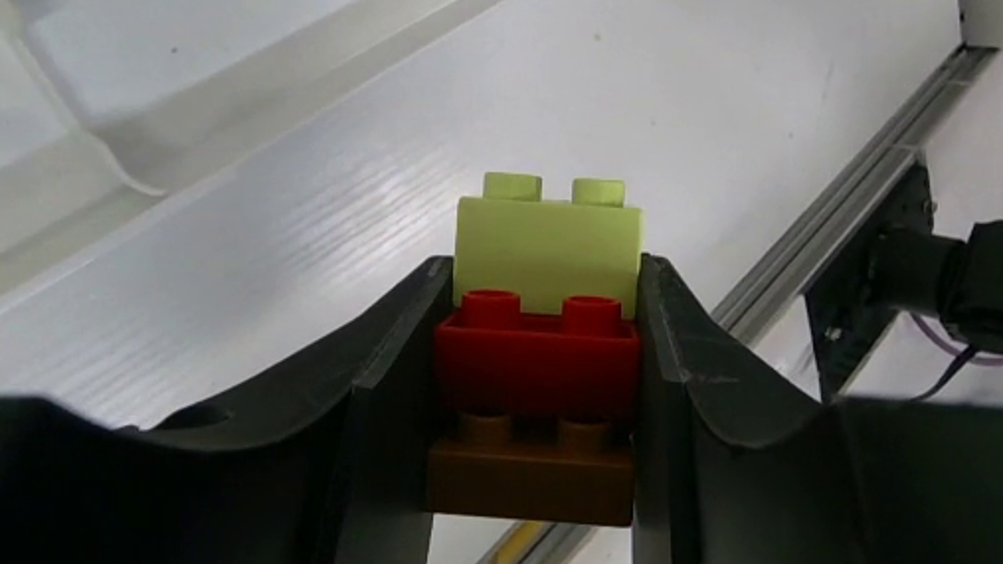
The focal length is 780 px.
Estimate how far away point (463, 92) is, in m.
0.331
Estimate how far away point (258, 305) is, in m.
0.283
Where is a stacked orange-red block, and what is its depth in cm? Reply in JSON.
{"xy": [537, 388], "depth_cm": 11.9}
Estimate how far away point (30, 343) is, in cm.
23.4
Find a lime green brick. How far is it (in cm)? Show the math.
Location: (545, 250)
Endpoints: (456, 236), (639, 254)
Apparent size = sqrt((639 - 456)^2 + (254 - 236)^2) = 184 px
Physical size ≈ 3.2 cm
Depth = focal length * physical size / apparent size = 780 * 3.2 / 184 = 13.6 cm
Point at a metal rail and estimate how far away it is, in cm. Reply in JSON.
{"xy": [857, 190], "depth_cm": 59.5}
